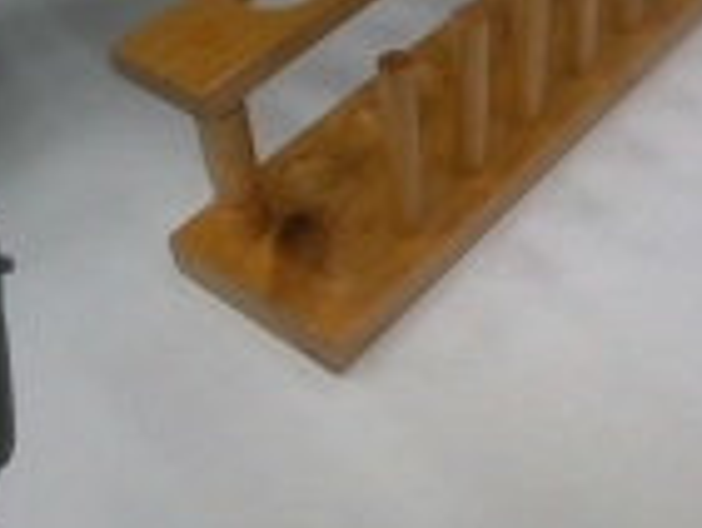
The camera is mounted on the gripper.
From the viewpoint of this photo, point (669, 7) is 14.7 inches away.
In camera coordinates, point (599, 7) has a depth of 14.7 inches.
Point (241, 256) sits 12.4 inches from the camera.
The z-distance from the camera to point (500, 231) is 13.0 inches.
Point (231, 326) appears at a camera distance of 12.5 inches.
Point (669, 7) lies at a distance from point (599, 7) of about 1.0 inches.
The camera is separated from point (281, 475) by 11.1 inches.
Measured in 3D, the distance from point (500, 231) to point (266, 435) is 3.8 inches.
